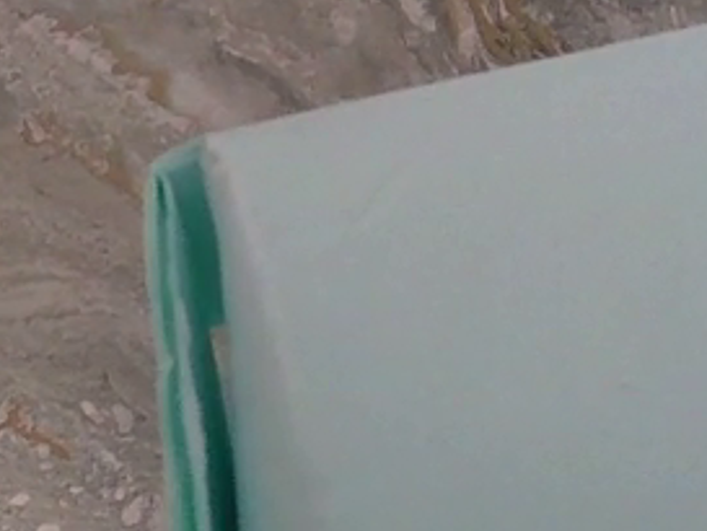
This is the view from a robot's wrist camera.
Operator: Pick the nearer of the card at pixel (635, 496) and pixel (133, 115).
Robot: card at pixel (635, 496)
Operator: Is the camera closer to pixel (493, 218) than to pixel (151, 475)?
Robot: Yes.
Operator: Give me the depth of pixel (154, 477). Give it in mm. Number only.
Robot: 184
Operator: between pixel (508, 384) and pixel (700, 16) which is further from camera
Robot: pixel (700, 16)
Operator: Camera distance of pixel (135, 216)? Give it in mm. Number only.
Robot: 190
